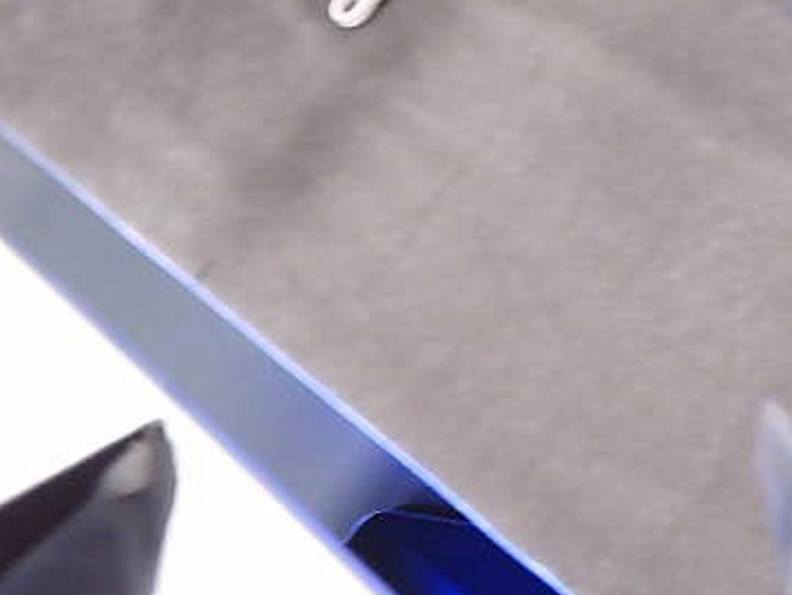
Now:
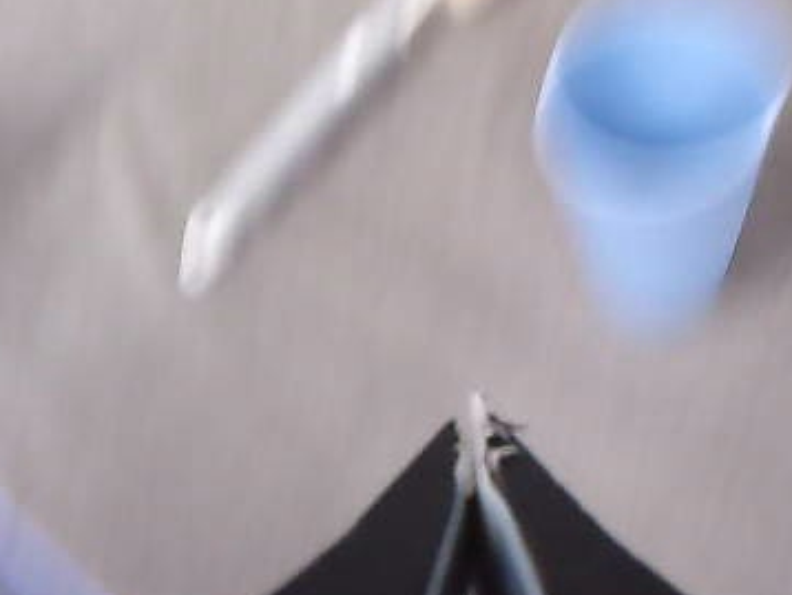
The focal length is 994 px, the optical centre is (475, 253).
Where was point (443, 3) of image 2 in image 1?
out of view
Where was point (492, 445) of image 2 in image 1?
on the gripper
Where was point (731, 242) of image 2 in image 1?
out of view
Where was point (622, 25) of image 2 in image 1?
out of view
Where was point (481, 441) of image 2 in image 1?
on the gripper
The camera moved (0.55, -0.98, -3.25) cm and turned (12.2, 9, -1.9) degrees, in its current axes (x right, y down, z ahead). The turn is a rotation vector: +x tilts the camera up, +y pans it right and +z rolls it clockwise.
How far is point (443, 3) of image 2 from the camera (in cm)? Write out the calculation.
In image 1: out of view, so can't triangulate
Depth by eye: about 54.5 cm
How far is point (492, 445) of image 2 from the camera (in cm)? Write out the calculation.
In image 1: it moves with the camera, so can't triangulate
Depth by eye: about 12.4 cm
